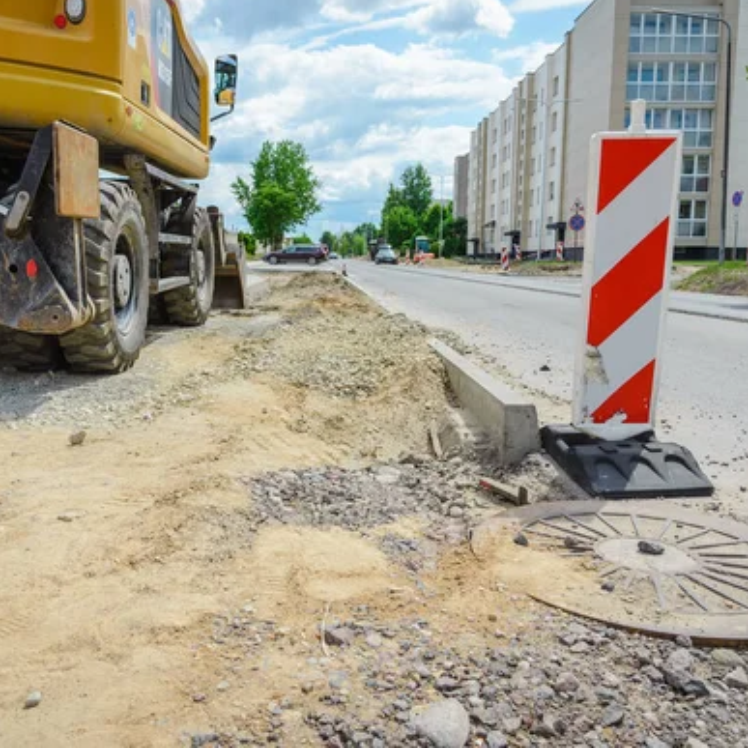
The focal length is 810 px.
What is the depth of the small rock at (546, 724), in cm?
197.7
